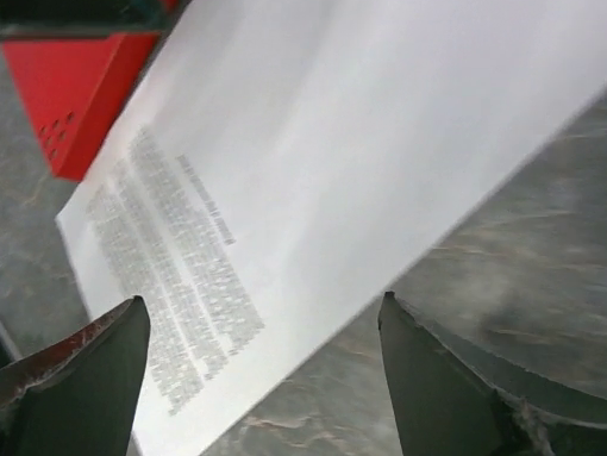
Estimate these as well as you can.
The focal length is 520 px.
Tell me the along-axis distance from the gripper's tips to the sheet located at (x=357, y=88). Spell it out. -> eleven centimetres
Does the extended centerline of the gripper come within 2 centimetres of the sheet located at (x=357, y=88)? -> no
